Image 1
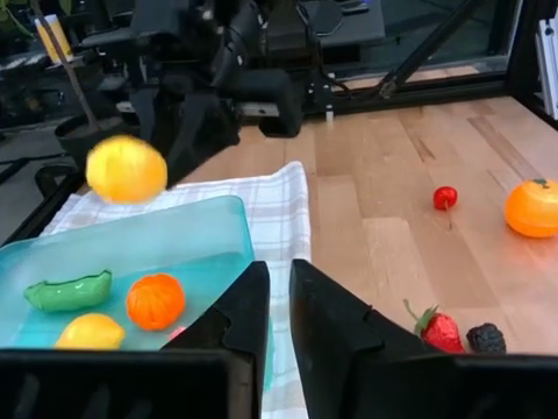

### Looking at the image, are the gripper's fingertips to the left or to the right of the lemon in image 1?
right

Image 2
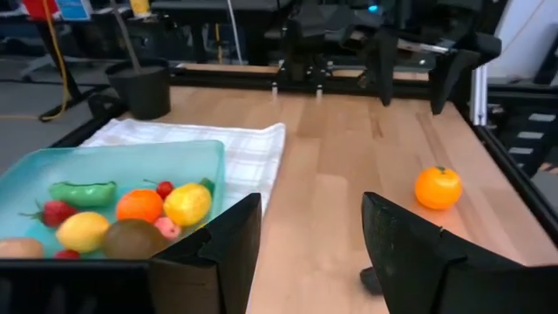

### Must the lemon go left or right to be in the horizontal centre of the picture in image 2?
right

